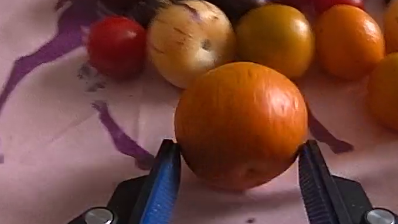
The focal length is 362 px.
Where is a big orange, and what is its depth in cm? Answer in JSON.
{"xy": [240, 123], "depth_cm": 10.6}
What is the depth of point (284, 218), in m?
0.129
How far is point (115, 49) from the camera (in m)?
0.159
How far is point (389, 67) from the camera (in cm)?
15.0
